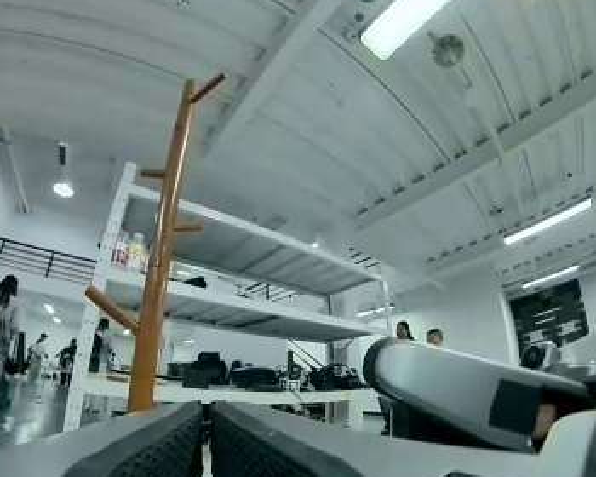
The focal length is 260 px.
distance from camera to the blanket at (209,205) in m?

Not visible.

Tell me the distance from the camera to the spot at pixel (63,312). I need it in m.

4.02

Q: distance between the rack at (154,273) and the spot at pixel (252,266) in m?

1.48

